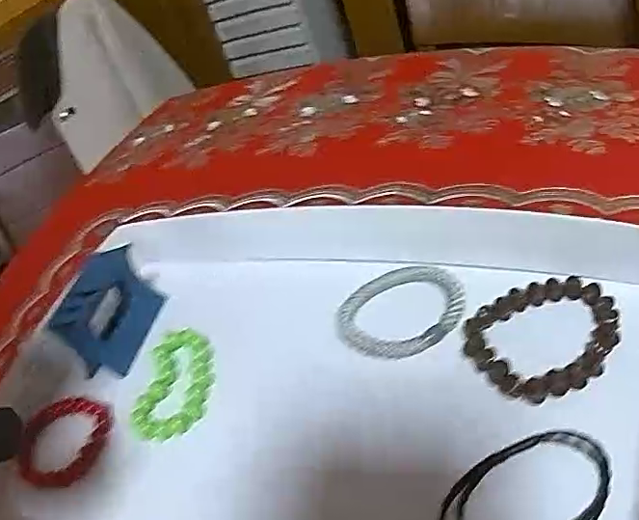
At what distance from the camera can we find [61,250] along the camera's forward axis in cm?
48.4

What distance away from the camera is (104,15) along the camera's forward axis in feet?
2.725

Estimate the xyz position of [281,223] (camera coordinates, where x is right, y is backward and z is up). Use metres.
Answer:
(-0.021, -0.334, 0.021)

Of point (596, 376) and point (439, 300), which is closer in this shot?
point (596, 376)

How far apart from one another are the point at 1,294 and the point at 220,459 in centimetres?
33.2

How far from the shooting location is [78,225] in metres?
0.508

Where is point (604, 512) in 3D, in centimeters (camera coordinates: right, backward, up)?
(10.0, -17.7, -8.5)

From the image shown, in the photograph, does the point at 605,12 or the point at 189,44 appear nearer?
the point at 605,12

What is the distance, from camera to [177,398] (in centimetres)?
28.8

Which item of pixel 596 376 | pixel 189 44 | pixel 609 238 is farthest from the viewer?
pixel 189 44

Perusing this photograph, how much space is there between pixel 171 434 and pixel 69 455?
67 millimetres

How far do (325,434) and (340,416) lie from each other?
0.035 ft

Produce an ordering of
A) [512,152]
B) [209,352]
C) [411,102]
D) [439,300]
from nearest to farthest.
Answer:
[439,300]
[209,352]
[512,152]
[411,102]

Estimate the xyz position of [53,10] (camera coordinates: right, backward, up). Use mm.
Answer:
(-446, -864, 443)

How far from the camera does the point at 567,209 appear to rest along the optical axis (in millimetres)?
315

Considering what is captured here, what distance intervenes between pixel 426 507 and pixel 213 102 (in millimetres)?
522

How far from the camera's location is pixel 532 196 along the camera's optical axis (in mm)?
333

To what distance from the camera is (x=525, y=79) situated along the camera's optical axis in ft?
1.514

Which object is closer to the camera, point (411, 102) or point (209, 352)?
point (209, 352)

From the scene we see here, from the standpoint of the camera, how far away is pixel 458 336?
261 mm

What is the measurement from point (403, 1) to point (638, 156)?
76.7 cm

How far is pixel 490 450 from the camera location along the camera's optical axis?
21.2cm

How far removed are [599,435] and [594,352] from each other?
0.040 metres
